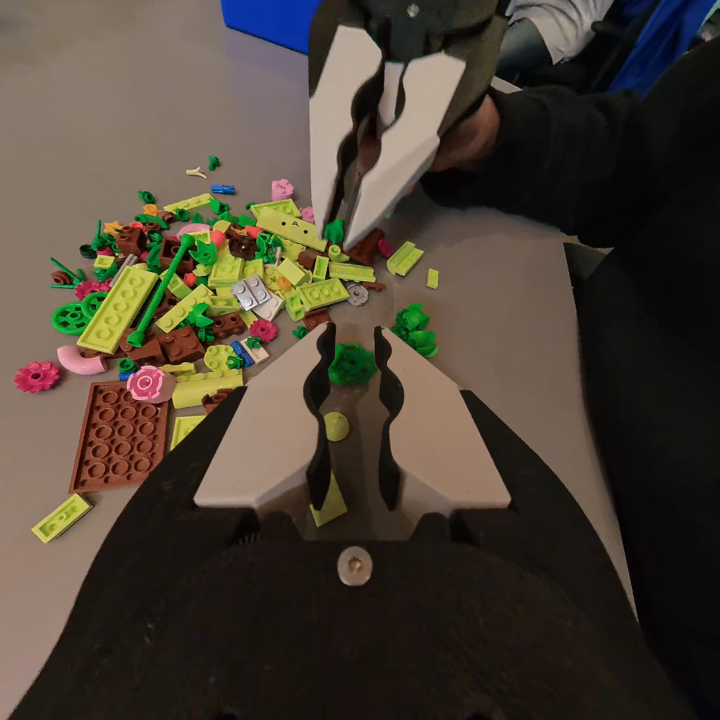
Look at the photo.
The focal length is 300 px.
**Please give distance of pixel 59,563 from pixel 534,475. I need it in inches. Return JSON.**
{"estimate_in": 7}

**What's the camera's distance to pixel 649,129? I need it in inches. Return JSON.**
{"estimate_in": 10}

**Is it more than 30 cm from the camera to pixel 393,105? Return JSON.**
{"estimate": false}

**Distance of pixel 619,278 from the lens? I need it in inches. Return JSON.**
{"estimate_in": 10}

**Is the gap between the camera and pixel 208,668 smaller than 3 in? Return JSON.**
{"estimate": true}

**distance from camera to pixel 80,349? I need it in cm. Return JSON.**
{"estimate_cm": 15}

